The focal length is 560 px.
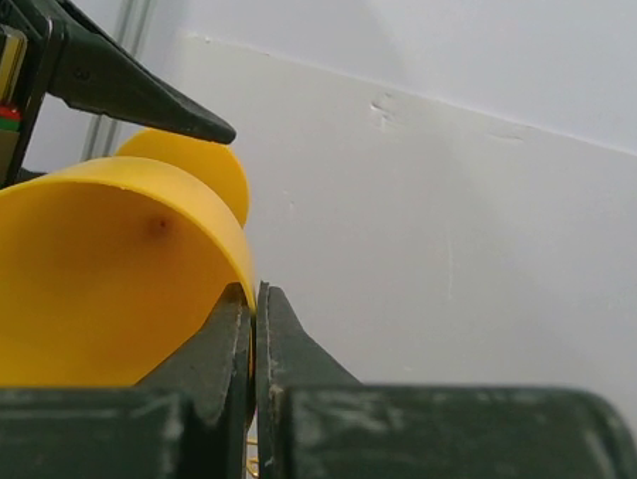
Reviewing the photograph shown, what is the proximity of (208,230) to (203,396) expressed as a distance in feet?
0.16

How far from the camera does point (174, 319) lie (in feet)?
0.55

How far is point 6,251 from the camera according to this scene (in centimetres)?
13.2

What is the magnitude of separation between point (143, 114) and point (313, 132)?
422 millimetres

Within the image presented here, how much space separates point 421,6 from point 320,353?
0.52 m

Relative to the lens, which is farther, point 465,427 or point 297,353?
point 297,353

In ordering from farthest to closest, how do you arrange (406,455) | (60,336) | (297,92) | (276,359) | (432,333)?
(297,92)
(432,333)
(60,336)
(276,359)
(406,455)

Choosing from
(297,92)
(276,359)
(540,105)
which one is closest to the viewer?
(276,359)

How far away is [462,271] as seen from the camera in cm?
52.4

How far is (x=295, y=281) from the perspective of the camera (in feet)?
1.98

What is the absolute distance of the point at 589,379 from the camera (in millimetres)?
476

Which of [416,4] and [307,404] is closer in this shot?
[307,404]

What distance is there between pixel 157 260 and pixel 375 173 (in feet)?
1.36

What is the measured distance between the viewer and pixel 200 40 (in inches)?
26.31

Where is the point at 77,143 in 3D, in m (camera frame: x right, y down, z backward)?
(-0.318, -0.126, -0.703)

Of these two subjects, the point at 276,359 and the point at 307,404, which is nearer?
the point at 307,404

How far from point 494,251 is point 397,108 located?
0.546 ft

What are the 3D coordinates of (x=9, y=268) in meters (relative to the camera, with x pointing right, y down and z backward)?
(-0.079, 0.007, -0.135)

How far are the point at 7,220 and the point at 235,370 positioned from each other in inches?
3.06

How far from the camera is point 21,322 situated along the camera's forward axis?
0.14m

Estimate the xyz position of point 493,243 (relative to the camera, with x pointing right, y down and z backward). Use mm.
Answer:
(154, 3, -513)

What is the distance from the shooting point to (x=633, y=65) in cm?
46.7

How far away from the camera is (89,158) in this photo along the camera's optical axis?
71.5cm
